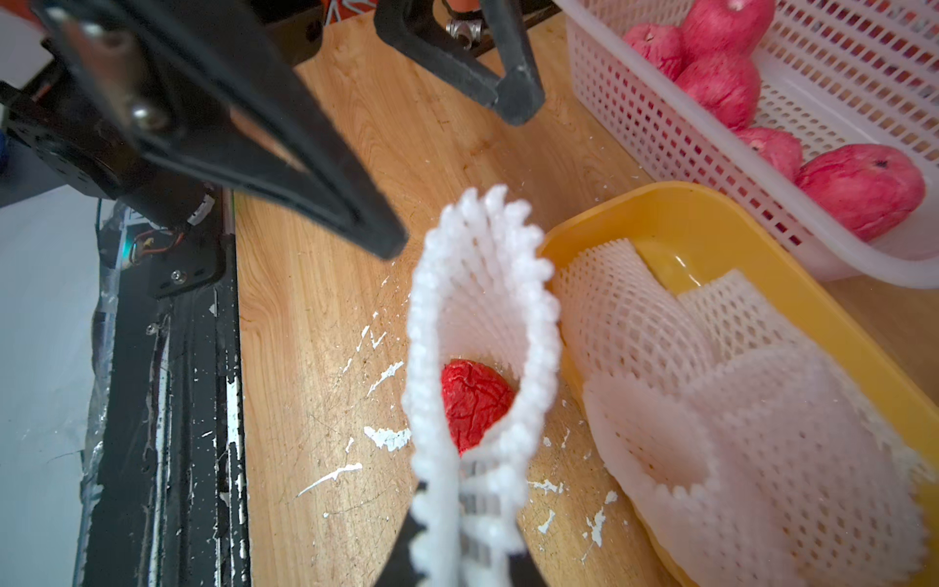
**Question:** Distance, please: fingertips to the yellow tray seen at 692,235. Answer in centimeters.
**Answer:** That's about 26 cm.

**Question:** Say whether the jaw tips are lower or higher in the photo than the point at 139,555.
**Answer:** In the photo, the jaw tips appear higher than the point at 139,555.

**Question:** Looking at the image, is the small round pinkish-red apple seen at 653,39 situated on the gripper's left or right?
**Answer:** Right, judging by the image.

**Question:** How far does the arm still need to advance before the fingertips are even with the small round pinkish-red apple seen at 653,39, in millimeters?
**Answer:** Looks like 314 mm.

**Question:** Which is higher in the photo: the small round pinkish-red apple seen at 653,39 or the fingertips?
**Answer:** In the photo, the small round pinkish-red apple seen at 653,39 appears higher than the fingertips.

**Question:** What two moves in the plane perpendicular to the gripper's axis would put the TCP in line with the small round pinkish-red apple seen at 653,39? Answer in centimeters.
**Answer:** You'd move 18 cm right and 14 cm up.

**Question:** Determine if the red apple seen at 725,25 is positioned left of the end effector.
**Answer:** no

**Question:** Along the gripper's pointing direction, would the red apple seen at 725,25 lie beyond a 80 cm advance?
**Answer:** no

